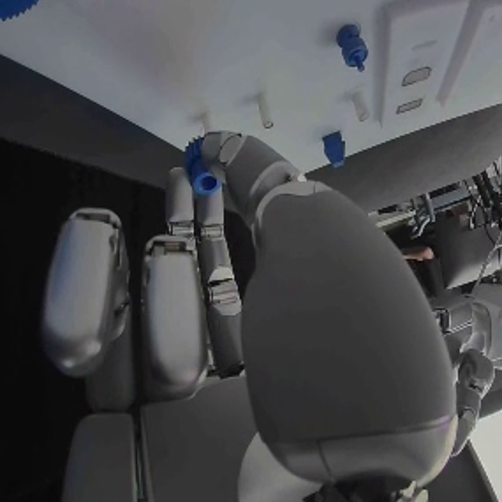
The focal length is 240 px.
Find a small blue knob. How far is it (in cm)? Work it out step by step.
Position in the image: (354, 50)
Endpoints: (345, 27), (362, 72)
Size in pixels = sqrt((362 - 345)^2 + (72 - 27)^2) = 48 px
True size: about 2.3 cm
Depth = focal length * true size / size in pixels = 240 * 2.3 / 48 = 11.5 cm
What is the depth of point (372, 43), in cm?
11.5
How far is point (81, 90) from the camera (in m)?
0.10
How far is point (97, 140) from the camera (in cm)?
14.2
